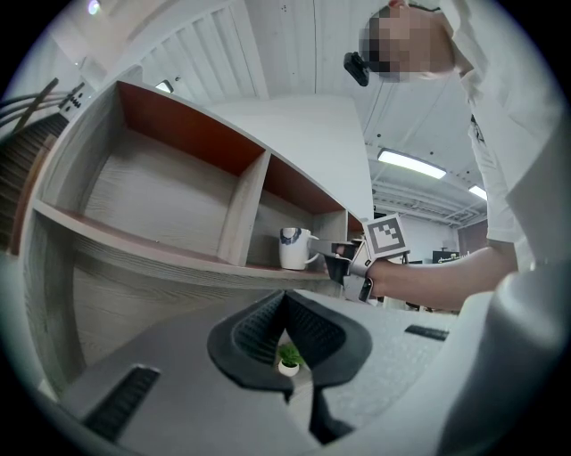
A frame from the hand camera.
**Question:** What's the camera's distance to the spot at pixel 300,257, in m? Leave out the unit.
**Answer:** 0.305

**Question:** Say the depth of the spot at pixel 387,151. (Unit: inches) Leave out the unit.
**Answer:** 50.6

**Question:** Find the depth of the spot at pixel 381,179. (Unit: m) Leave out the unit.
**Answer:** 2.384

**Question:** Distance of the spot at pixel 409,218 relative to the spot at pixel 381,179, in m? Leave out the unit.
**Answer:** 1.981

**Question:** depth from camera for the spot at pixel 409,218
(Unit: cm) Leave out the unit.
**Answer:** 312.3

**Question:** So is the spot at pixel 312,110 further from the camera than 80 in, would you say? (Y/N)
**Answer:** N.

